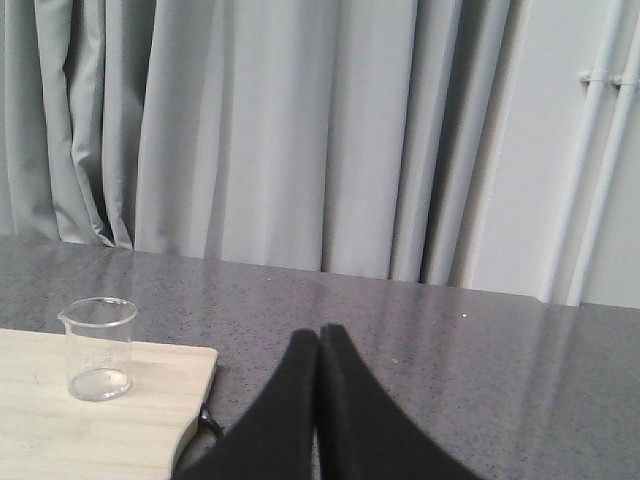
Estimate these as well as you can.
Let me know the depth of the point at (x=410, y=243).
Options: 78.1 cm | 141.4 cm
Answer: 78.1 cm
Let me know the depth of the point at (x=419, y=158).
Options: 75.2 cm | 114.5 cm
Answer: 75.2 cm
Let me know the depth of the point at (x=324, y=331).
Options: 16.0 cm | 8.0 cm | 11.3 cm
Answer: 11.3 cm
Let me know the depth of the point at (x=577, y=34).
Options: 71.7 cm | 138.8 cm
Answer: 71.7 cm
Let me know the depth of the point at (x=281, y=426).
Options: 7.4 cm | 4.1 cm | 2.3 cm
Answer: 7.4 cm
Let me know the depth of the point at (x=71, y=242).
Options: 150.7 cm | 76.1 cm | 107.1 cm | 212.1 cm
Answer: 76.1 cm
